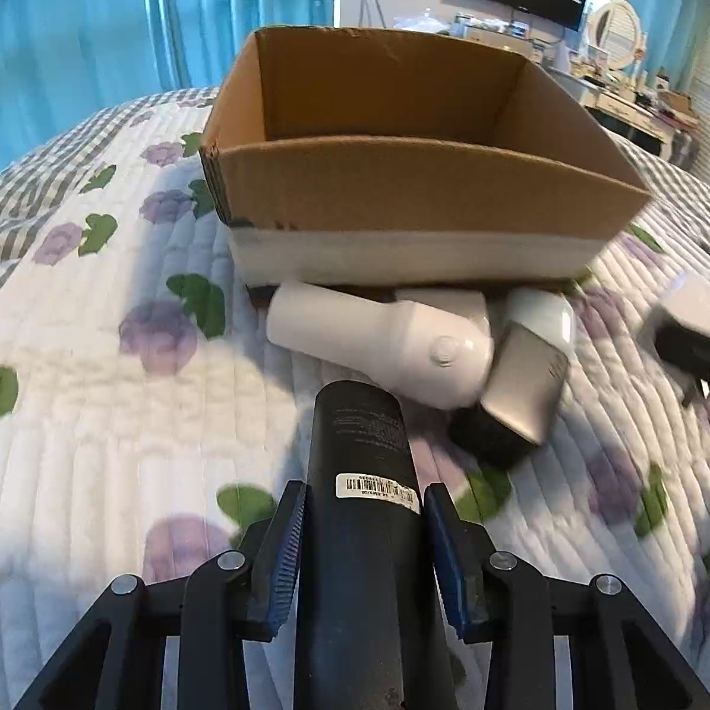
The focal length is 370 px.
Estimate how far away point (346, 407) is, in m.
0.142
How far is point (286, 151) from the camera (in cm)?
10.0
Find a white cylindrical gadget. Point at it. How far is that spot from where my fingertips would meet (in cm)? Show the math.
Where the fingertips would meet: pixel (364, 495), depth ≈ 13.1 cm
White cylindrical gadget: pixel (430, 356), depth ≈ 14.5 cm
Ahead = object depth − fingertip depth = 14.5 − 13.1 = 1.4 cm
Right of the fingertips ≈ 2.6 cm
Down from the fingertips ≈ -5.3 cm
Distance = √(ahead² + right² + down²) = √(1.4² + 2.6² + (-5.3)²) = 6.1 cm
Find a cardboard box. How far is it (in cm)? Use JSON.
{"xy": [360, 155], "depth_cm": 10.6}
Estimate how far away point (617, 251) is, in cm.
22.5
